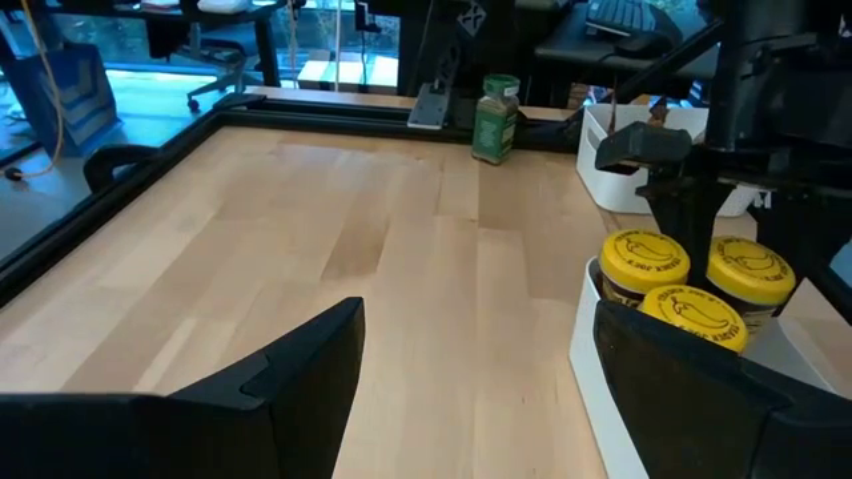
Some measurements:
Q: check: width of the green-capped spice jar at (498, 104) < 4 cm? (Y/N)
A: N
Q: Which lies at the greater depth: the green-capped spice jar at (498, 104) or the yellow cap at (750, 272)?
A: the green-capped spice jar
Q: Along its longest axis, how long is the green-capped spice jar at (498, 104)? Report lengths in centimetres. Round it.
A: around 11 cm
